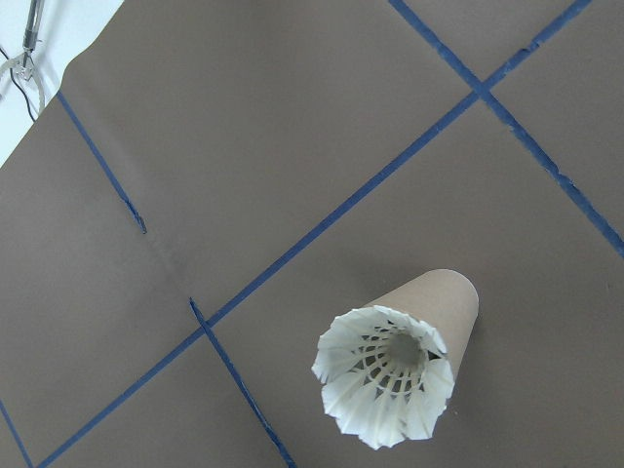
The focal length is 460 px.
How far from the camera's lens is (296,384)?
506 millimetres

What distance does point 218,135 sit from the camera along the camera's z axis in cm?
53.3

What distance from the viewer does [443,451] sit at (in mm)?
444

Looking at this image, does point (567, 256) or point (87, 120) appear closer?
point (567, 256)

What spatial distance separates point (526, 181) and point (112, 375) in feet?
1.819

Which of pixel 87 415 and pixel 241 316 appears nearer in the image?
pixel 241 316

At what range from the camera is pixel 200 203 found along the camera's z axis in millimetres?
548

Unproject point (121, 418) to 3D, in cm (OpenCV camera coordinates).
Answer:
(-25.4, 23.6, 61.1)

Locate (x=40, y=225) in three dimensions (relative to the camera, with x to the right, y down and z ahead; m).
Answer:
(-0.391, -0.023, 0.661)

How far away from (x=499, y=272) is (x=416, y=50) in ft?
0.734

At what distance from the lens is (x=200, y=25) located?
535mm

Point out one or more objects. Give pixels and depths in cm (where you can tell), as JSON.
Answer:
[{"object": "ball", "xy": [386, 386], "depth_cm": 26.0}, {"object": "bucket", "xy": [444, 297]}]

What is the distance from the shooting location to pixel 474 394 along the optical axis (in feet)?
1.413

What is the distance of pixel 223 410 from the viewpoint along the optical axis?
21.47 inches

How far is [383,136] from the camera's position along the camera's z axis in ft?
1.495

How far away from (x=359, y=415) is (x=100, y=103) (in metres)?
0.548

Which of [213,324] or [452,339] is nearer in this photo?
[452,339]

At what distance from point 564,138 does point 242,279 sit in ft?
1.152
